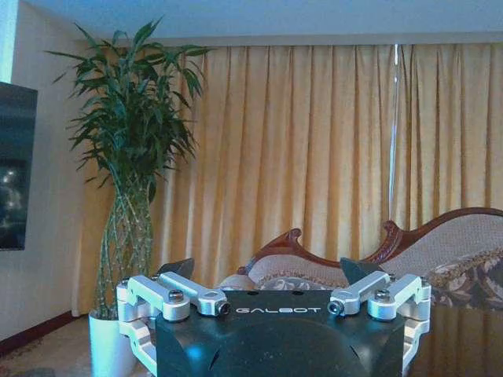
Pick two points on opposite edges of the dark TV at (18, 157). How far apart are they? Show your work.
Real size ≈ 93.2 cm
Opposite edges: (18, 86), (18, 249)
Apparent size = 249 - 86 = 163 px
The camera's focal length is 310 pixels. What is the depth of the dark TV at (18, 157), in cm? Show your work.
Depth = focal length × real size / apparent size = 310 × 93.2 / 163 = 177.3 cm
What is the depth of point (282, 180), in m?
2.440
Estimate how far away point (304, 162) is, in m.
2.426
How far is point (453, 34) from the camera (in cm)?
220.1
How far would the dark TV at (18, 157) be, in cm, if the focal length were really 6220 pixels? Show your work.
Depth = focal length × real size / apparent size = 6220 × 93.2 / 163 = 3556.5 cm
